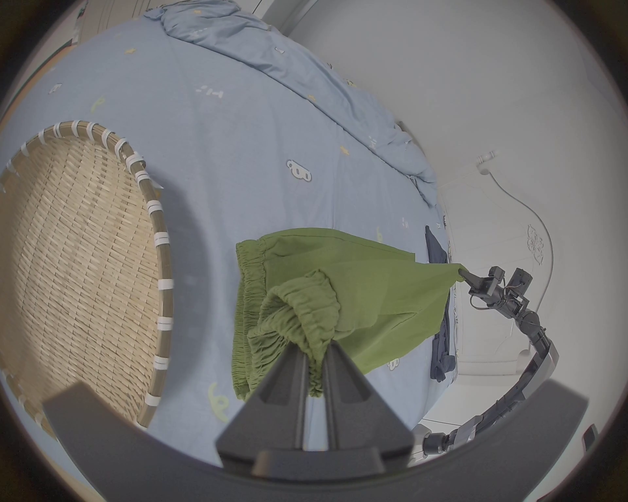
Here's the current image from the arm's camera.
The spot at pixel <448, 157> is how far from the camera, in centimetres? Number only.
110.9
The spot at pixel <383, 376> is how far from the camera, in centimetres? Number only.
29.5
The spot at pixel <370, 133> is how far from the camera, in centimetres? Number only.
47.4
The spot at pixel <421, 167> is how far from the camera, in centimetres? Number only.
66.9
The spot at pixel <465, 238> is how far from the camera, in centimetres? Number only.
84.8
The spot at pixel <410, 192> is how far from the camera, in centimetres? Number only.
65.3
